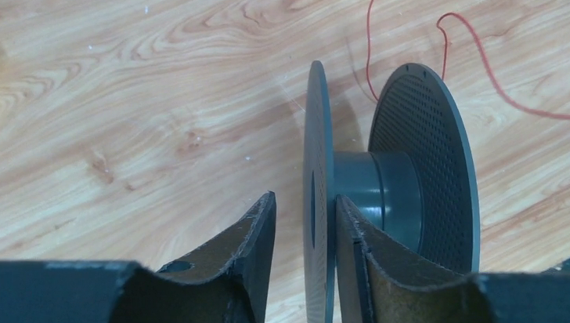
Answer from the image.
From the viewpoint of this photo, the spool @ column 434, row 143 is 17.2 cm away.
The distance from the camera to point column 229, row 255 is 8.3 cm.
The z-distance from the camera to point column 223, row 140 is 33.6 cm.
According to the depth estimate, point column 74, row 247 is 33.4 cm from the camera.
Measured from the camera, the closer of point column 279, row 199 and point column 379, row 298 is point column 379, row 298.
